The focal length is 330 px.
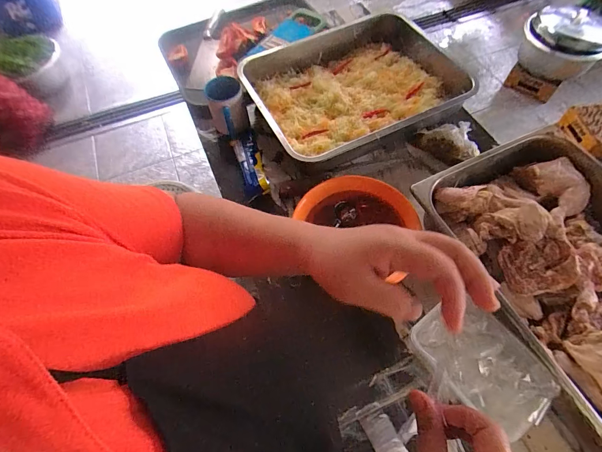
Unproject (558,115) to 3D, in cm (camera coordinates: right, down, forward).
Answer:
(149.2, -64.3, 189.2)

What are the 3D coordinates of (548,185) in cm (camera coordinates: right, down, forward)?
(44.1, -7.1, 58.2)

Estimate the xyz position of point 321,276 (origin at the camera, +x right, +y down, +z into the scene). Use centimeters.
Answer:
(1.6, 4.0, 25.6)

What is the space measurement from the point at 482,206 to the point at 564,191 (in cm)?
16.2

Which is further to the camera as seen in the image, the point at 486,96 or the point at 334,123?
the point at 486,96

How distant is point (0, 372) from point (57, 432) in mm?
32

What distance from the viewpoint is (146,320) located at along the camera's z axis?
0.20m

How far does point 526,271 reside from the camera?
507 millimetres

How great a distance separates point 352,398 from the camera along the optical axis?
495 millimetres

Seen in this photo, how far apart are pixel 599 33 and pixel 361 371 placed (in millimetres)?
2358

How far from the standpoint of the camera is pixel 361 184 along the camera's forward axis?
603 mm

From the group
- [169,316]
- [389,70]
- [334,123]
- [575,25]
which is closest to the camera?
[169,316]

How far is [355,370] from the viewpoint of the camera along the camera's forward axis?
514mm

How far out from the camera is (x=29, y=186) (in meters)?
0.20

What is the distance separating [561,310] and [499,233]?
143mm

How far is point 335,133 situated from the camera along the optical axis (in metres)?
0.71

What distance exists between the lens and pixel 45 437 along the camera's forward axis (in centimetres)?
13.0

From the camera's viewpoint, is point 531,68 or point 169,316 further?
point 531,68

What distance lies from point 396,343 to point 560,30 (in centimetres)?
225.7

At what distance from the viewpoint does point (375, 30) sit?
0.81 meters

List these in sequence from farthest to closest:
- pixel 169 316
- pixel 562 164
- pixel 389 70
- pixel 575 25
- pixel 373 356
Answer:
pixel 575 25
pixel 389 70
pixel 562 164
pixel 373 356
pixel 169 316

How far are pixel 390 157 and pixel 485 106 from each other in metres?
1.73

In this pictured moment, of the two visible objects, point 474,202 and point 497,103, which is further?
point 497,103
